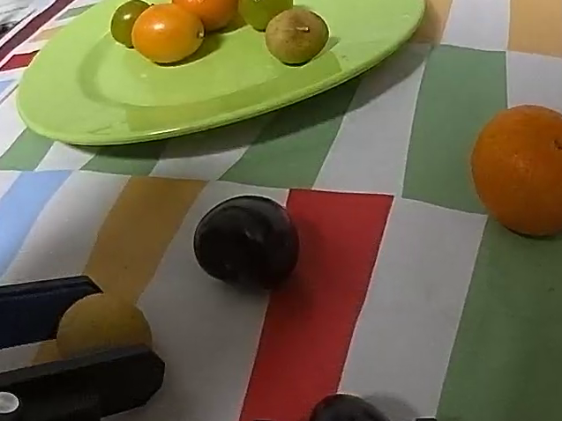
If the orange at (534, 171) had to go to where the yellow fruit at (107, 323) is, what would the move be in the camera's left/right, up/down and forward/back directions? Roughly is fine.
Left 12 centimetres; down 4 centimetres; back 1 centimetre.
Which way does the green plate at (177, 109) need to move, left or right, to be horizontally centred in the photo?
Right.
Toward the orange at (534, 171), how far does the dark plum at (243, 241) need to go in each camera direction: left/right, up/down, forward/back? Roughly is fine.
Right 8 centimetres; up 2 centimetres; back 0 centimetres.
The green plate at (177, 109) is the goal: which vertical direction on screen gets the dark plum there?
Up.
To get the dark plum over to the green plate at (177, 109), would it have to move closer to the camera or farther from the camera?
Farther.
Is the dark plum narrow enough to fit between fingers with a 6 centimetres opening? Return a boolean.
True
